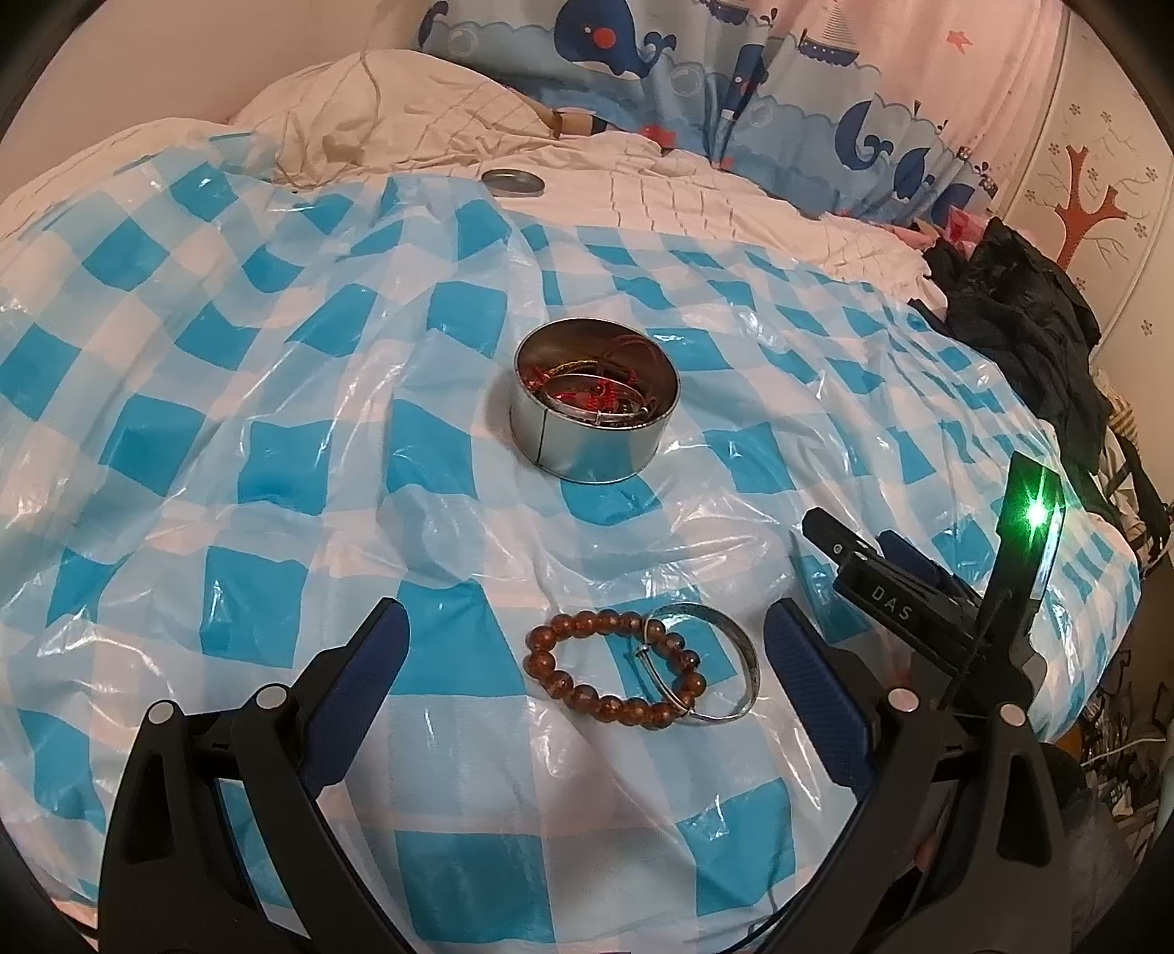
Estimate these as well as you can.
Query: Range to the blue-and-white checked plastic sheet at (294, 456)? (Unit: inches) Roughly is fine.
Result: 9in
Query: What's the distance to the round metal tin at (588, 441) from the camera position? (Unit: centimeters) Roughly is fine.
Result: 24cm
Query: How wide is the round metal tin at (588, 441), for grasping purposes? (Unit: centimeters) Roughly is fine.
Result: 9cm
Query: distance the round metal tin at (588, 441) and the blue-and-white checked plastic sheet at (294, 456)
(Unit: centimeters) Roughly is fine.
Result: 17cm
